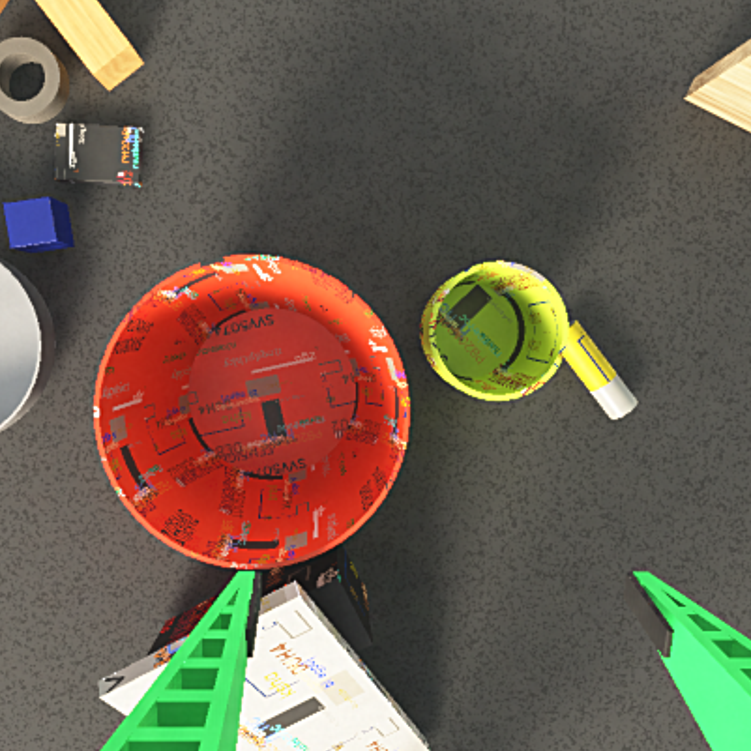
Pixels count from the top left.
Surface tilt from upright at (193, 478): 12°
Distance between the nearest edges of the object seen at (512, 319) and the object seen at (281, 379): 24 mm
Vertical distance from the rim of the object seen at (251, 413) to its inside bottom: 133 mm
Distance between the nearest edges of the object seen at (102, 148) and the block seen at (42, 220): 15 mm
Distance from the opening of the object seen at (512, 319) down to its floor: 86 mm
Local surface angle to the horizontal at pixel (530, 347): 86°
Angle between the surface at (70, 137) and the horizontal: 0°
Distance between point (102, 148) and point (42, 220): 65 mm
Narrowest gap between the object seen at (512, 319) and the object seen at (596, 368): 18 mm
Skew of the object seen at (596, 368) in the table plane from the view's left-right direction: 53°
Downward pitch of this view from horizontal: 85°
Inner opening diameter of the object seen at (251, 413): 160 mm
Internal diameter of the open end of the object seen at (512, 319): 73 mm
